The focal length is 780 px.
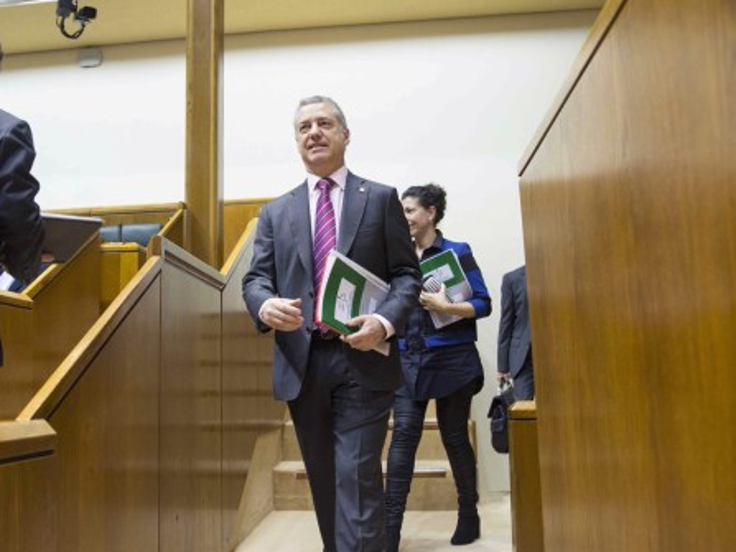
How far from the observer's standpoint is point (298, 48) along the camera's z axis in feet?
17.4

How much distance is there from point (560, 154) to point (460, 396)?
5.47ft

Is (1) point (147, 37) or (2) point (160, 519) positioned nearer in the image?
(2) point (160, 519)

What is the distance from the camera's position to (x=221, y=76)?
11.8 ft

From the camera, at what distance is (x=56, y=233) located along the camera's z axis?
1.92 meters

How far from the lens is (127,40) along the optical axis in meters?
5.45

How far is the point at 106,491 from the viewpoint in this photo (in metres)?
1.67

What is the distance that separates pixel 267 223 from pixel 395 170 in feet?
9.78

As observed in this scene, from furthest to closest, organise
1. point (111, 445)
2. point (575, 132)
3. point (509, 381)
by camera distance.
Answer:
1. point (509, 381)
2. point (111, 445)
3. point (575, 132)

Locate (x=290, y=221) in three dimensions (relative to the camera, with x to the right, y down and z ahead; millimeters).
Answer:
(-209, -146, 2103)

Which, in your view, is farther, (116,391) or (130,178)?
(130,178)

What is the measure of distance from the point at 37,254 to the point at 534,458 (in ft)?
4.74

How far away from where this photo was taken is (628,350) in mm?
1010

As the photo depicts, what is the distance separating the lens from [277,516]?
3.24 m

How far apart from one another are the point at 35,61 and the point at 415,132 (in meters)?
2.83

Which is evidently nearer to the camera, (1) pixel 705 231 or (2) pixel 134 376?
(1) pixel 705 231

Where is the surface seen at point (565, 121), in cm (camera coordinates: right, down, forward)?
(32, -25, 131)

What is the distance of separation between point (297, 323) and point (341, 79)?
3661 mm

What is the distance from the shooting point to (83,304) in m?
2.67

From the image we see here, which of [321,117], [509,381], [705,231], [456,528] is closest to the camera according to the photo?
[705,231]

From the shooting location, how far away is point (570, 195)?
4.22 ft

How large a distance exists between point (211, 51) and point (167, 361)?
6.11 ft

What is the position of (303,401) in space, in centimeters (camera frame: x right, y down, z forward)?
(-16, 32, 198)
